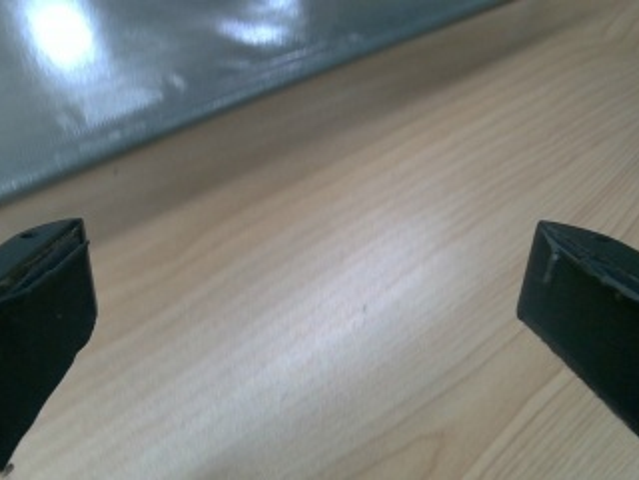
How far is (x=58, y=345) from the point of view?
2.84 inches

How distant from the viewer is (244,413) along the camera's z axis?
0.508ft

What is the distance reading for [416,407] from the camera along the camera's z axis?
162mm

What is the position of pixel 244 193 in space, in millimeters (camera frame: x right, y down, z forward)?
(-39, -24, 219)

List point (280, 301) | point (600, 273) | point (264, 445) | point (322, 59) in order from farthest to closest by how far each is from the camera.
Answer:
point (322, 59) → point (280, 301) → point (264, 445) → point (600, 273)

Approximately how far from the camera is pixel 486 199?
0.755 feet

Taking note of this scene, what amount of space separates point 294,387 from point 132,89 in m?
0.210

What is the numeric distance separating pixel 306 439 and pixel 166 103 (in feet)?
0.673

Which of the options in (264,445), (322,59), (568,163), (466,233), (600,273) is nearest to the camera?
(600,273)

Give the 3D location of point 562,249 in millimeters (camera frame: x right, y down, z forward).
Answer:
(42, 2, 80)

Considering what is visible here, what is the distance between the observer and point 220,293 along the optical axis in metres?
0.183

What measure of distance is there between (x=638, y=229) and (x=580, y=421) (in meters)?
0.112

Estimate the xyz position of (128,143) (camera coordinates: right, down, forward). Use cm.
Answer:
(-10.6, -5.4, 23.1)

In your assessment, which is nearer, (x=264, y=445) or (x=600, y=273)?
(x=600, y=273)

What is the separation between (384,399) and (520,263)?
0.309ft

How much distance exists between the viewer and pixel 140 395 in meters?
0.155

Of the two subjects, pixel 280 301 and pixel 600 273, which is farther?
pixel 280 301

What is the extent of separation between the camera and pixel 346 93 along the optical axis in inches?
10.93

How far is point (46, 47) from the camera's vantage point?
11.18 inches

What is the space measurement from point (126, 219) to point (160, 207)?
0.017m

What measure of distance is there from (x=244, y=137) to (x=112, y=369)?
14.3cm

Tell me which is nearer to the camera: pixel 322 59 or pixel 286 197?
pixel 286 197

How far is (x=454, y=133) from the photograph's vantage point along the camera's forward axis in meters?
0.261
